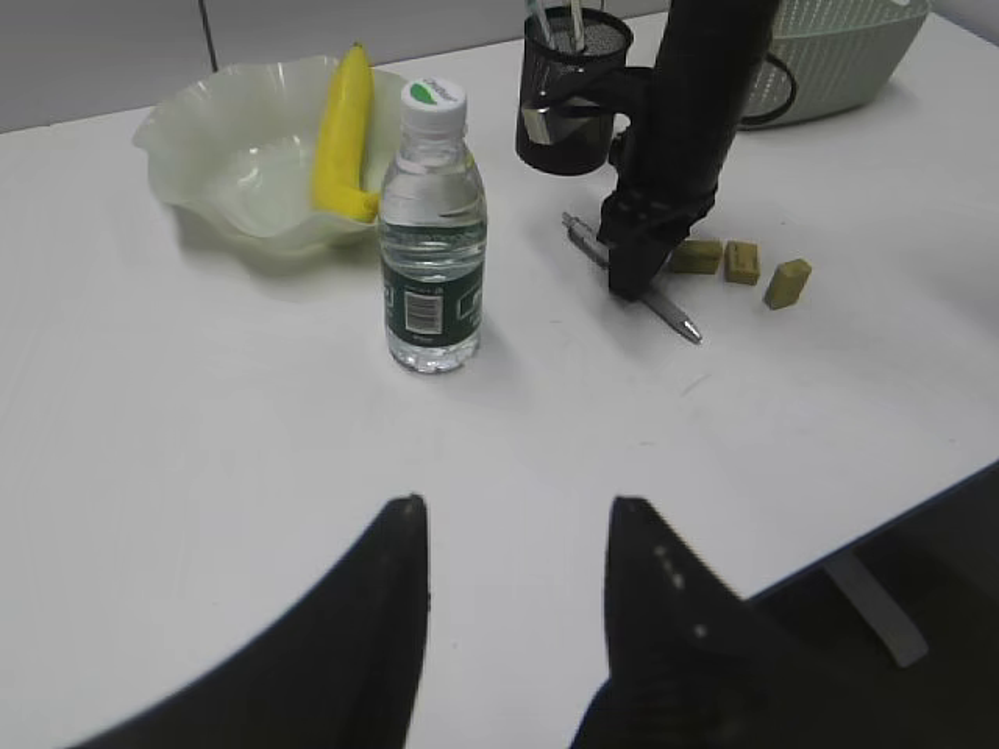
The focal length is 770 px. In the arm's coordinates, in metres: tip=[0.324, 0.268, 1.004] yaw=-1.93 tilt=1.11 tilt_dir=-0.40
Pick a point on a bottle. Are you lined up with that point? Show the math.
Bottle: pixel (431, 217)
Spot straight below the gripper: below the image
Offset right in the image ≈ -0.028 m
Offset up in the image ≈ 0.252 m
Image right, in the arm's axes = (cos(yaw), sin(yaw)) = (cos(-1.93), sin(-1.93)) = (-0.352, -0.936)
Image up, in the arm's axes = (-sin(yaw), cos(yaw)) = (0.936, -0.352)
Move = offset right × image right + offset up × image up = -0.028 × (-0.352, -0.936) + 0.252 × (0.936, -0.352) = (0.246, -0.062) m
Goal = tip + move = (0.324, 0.268) + (0.246, -0.062) = (0.570, 0.206) m
Distance to move = √(0.246² + (-0.062)²) = 0.254 m
Lined up (within 0.02 m)? 0.254 ≥ 0.02, so no
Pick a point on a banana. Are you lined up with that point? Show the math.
Banana: pixel (337, 194)
Spot straight below the gripper: below the image
Offset right in the image ≈ -0.098 m
Offset up in the image ≈ 0.368 m
Image right, in the arm's axes = (cos(yaw), sin(yaw)) = (cos(-1.93), sin(-1.93)) = (-0.352, -0.936)
Image up, in the arm's axes = (-sin(yaw), cos(yaw)) = (0.936, -0.352)
Move = offset right × image right + offset up × image up = -0.098 × (-0.352, -0.936) + 0.368 × (0.936, -0.352) = (0.379, -0.038) m
Goal = tip + move = (0.324, 0.268) + (0.379, -0.038) = (0.703, 0.230) m
Distance to move = √(0.379² + (-0.038)²) = 0.381 m
Lined up (within 0.02 m)? 0.381 ≥ 0.02, so no
